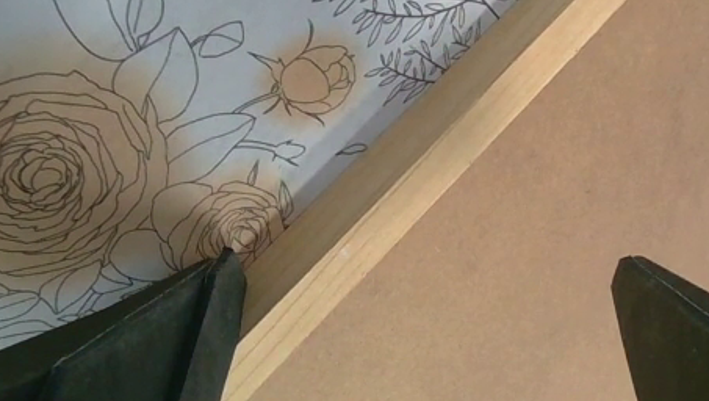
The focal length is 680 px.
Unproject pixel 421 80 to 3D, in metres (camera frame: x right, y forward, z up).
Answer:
(0.017, 0.166, 0.030)

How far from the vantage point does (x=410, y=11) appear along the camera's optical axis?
0.15 m

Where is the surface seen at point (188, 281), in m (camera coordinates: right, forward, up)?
(-0.030, 0.128, -0.015)

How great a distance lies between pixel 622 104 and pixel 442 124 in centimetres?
8.4

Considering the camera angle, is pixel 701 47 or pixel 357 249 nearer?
pixel 357 249

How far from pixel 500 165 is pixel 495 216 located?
0.66 inches

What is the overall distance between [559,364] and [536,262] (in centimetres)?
6.2

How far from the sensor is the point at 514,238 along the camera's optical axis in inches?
8.00

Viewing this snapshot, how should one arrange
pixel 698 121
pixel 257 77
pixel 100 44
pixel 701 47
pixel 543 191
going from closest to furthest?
pixel 100 44 → pixel 257 77 → pixel 543 191 → pixel 701 47 → pixel 698 121

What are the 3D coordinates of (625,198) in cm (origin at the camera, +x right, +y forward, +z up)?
(9.9, 23.8, 0.1)

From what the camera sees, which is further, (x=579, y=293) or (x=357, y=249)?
(x=579, y=293)

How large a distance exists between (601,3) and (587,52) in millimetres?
18

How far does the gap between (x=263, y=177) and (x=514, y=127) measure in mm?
72

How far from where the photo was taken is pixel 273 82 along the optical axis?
0.465ft

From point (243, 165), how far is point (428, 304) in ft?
0.24

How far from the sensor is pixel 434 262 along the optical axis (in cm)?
18.4

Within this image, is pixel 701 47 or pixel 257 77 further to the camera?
pixel 701 47

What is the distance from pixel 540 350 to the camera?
24.3 centimetres

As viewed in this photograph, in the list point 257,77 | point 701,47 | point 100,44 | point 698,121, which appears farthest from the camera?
point 698,121

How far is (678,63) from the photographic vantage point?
0.22 meters

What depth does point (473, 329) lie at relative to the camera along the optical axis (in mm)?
210

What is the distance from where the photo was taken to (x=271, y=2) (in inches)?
5.27

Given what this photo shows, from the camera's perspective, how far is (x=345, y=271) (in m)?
0.16
